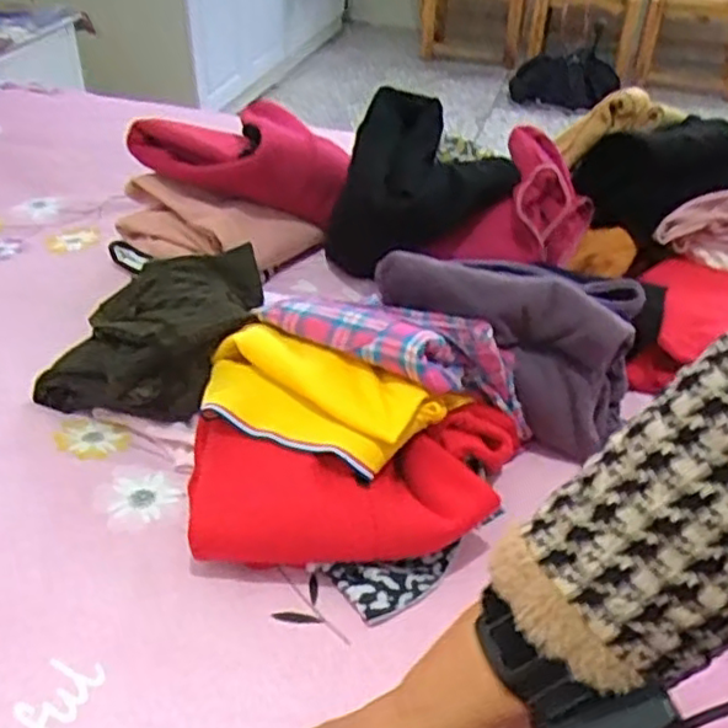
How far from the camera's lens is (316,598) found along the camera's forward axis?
542 millimetres

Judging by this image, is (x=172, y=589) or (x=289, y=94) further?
(x=289, y=94)

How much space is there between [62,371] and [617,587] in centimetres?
50.5

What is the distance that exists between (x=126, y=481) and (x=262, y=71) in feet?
6.414

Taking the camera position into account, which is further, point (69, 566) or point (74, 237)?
point (74, 237)

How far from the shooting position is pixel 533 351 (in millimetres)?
636

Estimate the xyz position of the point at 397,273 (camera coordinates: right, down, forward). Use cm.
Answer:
(2.7, -7.1, 61.2)

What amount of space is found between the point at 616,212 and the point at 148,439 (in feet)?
1.825

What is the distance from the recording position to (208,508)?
54.2cm

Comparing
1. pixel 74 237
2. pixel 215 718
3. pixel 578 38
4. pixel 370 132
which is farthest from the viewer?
pixel 578 38

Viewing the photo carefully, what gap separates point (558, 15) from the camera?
8.013 feet

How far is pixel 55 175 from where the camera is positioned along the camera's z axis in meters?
1.029

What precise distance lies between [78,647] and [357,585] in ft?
0.613

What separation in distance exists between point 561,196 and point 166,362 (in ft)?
1.341

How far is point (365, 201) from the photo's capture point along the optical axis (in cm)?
78.7

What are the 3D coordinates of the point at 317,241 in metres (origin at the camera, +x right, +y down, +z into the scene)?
(-0.052, -0.139, 0.884)

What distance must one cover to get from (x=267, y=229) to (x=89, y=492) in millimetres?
356

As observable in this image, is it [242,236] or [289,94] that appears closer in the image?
[242,236]

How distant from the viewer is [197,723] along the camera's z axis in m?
0.470

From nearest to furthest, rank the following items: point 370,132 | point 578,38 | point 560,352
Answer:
point 560,352, point 370,132, point 578,38

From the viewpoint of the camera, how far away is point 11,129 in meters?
1.099

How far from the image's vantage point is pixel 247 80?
221.2 cm

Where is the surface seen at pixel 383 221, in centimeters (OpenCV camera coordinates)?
(1.8, -13.8, 75.4)
